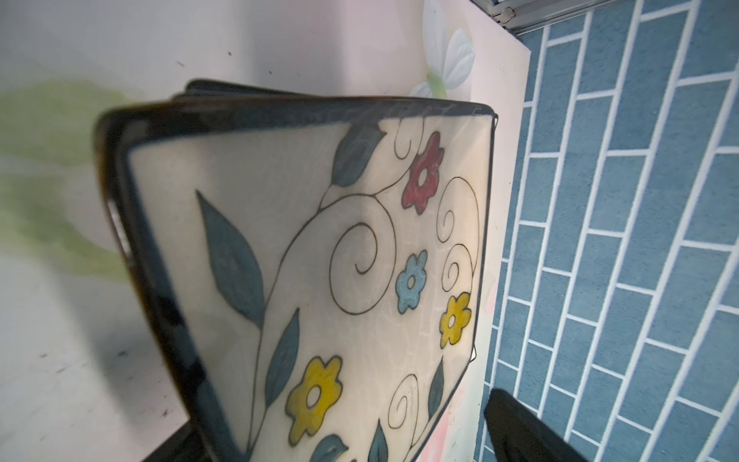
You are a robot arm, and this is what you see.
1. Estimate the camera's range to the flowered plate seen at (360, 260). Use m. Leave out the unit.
0.120
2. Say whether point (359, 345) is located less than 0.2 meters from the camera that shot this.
Yes
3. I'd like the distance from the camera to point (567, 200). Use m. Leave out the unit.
0.356
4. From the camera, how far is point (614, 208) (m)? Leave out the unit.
0.324
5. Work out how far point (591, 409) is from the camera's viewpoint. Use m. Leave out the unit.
0.400
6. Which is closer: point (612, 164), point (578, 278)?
point (612, 164)
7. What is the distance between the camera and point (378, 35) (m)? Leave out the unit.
0.146
